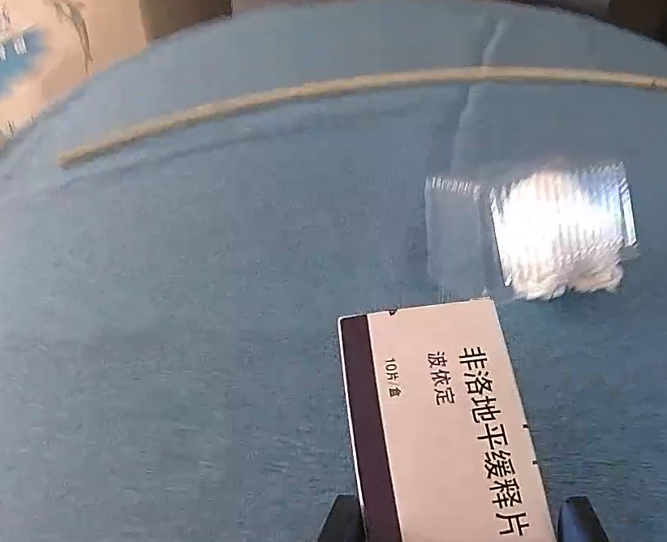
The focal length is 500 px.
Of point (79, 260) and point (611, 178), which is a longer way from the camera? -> Point (79, 260).
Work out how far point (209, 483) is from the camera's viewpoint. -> About 0.156 m.
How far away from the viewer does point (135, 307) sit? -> About 0.219 m.
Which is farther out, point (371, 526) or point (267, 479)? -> Point (267, 479).
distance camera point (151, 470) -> About 0.161 m.
